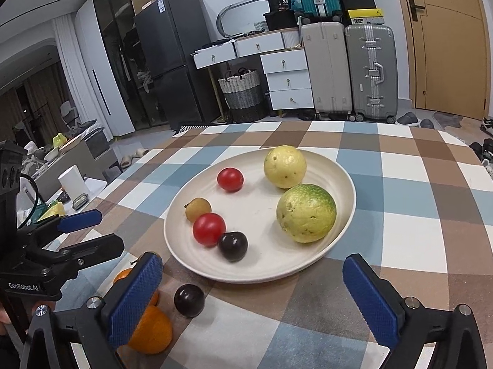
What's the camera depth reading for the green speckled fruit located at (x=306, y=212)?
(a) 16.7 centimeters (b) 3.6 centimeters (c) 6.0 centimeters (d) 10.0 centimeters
a
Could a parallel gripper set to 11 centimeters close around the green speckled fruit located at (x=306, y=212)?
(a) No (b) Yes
b
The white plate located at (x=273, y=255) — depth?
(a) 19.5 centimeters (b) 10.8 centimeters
a
